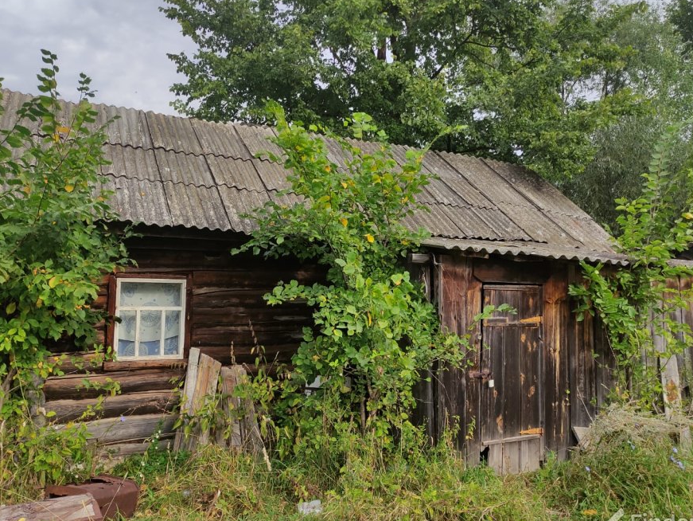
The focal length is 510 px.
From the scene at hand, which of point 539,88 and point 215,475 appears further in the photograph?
point 539,88

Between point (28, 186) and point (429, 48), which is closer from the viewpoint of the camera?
point (28, 186)

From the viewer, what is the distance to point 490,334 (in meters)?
5.59

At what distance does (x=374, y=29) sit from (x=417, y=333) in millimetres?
10244

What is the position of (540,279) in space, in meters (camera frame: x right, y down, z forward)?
(2.25, 0.21, 5.98)

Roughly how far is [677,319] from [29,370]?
735 cm

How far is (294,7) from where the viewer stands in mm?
14604

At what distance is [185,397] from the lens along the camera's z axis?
524 cm

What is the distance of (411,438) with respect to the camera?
474 centimetres

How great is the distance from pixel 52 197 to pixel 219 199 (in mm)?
2401

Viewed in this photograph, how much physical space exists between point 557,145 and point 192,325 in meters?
8.80

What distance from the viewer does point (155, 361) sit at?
5.72 m

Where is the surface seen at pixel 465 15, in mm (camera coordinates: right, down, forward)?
(3249, -6719, 13877)

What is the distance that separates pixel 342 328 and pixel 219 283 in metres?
2.03

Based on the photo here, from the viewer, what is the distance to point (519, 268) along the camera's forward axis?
230 inches

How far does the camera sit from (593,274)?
18.5 feet

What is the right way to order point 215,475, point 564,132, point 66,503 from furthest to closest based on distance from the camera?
1. point 564,132
2. point 215,475
3. point 66,503

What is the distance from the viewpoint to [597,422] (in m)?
4.81

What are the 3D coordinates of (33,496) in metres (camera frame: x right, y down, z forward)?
(-2.42, 1.83, 3.90)

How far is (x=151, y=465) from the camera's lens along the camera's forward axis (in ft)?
16.7

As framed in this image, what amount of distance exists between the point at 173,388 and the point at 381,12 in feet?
41.5

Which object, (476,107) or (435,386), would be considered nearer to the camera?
(435,386)

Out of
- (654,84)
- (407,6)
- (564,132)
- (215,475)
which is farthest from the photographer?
(654,84)
